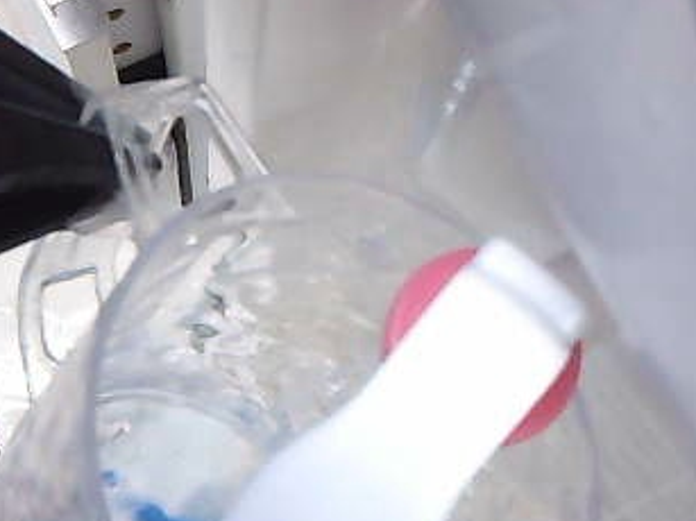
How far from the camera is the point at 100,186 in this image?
16.1 centimetres

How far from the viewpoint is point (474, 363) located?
11.7cm

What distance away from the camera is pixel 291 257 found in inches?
6.60

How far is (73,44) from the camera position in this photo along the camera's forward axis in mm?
420

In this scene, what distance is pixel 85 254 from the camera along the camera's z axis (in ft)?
0.802

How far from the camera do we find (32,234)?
0.519 ft

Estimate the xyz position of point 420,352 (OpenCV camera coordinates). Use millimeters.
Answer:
(8, 10, 117)

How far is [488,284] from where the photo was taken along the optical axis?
12.3 centimetres

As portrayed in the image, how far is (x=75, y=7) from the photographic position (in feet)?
1.317

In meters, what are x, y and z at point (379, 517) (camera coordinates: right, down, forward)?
(0.003, 0.024, 0.098)

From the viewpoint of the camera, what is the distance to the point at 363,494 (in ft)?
0.325

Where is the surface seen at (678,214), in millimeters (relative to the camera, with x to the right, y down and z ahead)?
(25, -4, 78)
